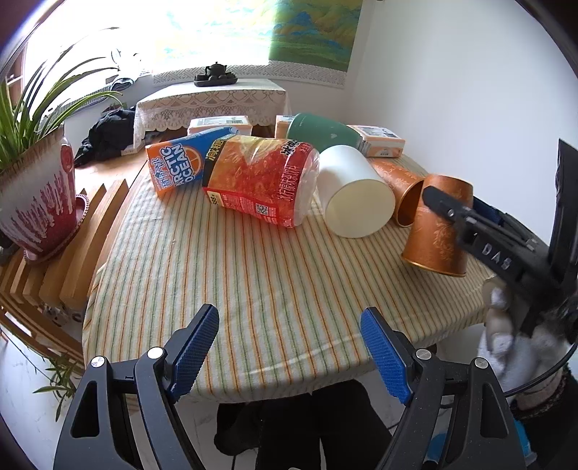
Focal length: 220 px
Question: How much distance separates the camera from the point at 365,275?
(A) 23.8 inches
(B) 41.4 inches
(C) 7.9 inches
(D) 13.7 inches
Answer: (C)

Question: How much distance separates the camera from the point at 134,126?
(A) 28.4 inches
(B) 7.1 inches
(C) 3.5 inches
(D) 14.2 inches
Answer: (A)

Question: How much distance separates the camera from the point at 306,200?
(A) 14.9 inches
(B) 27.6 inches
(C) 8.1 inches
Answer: (C)

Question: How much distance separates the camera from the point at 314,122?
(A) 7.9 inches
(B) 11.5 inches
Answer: (B)

